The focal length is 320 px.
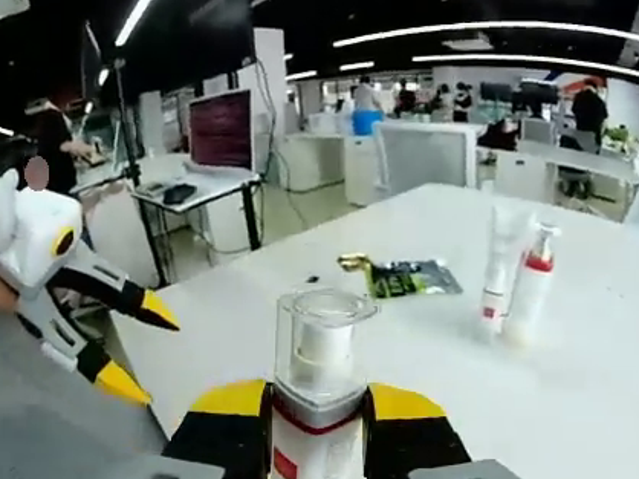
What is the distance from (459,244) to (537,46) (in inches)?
242.74

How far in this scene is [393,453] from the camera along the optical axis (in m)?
0.065

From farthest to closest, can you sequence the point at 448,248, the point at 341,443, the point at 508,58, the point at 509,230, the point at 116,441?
the point at 508,58 > the point at 448,248 > the point at 509,230 > the point at 116,441 > the point at 341,443

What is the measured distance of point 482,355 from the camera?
1.190 ft

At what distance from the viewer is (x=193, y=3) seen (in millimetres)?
654

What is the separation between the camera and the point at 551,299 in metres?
0.445

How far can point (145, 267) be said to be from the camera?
1.759 meters

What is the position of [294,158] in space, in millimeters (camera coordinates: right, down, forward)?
(-307, -996, 3885)

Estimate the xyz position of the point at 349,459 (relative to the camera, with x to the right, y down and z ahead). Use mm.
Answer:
(12, 88, 107)

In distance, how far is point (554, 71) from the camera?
4250 millimetres

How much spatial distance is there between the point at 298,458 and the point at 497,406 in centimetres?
29.6

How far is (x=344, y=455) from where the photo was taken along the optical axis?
103mm

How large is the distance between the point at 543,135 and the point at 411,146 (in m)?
3.138

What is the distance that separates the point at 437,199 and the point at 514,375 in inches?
29.56

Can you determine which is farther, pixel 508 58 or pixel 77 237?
pixel 508 58

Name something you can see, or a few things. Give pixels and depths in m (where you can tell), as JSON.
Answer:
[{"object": "tube", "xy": [502, 263], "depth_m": 0.352}, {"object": "clear-capped pump bottle", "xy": [315, 420]}]

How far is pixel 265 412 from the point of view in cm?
8.9

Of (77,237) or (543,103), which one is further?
(543,103)
